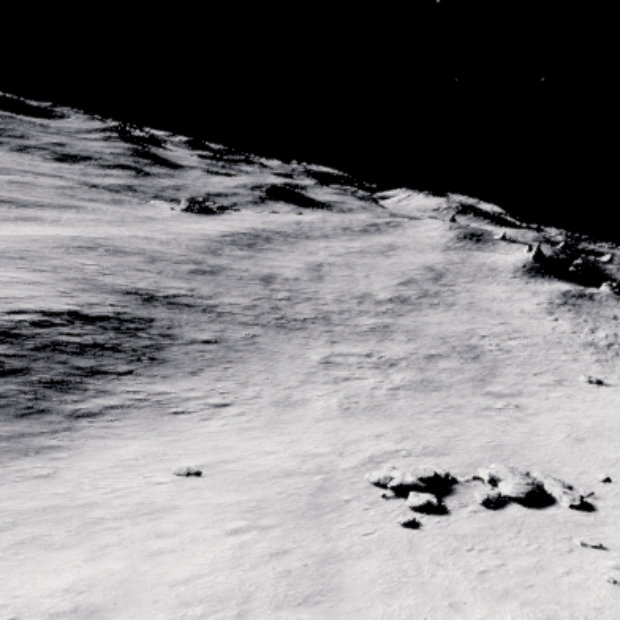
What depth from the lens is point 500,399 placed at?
30.9 metres

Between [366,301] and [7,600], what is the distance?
1905 inches

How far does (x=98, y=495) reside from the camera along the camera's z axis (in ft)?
54.1

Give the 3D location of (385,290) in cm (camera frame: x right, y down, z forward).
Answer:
(982, -261, 6386)

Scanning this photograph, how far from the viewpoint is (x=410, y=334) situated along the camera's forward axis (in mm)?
48022

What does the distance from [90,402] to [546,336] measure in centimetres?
4265

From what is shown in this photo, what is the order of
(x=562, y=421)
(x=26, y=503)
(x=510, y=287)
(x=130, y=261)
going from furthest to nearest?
(x=510, y=287) → (x=130, y=261) → (x=562, y=421) → (x=26, y=503)

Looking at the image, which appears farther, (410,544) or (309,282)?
(309,282)

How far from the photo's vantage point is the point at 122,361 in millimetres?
29647

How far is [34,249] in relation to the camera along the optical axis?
168ft

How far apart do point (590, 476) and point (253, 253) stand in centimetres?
6336

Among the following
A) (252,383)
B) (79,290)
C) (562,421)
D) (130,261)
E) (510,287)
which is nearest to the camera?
(562,421)

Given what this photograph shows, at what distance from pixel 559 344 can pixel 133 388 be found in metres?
39.1

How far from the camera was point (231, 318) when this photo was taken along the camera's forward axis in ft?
140

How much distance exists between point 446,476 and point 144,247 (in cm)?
5425

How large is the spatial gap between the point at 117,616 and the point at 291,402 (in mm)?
17368

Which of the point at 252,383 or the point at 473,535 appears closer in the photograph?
the point at 473,535

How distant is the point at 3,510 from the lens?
1537 centimetres

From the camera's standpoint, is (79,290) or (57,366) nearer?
(57,366)

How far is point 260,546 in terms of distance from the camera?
1345 centimetres

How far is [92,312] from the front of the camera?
35.6 m

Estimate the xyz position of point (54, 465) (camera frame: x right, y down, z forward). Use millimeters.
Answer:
(-8058, 4903, 18364)

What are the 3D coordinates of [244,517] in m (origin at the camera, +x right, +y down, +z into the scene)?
(-1.67, 5.65, 15.08)
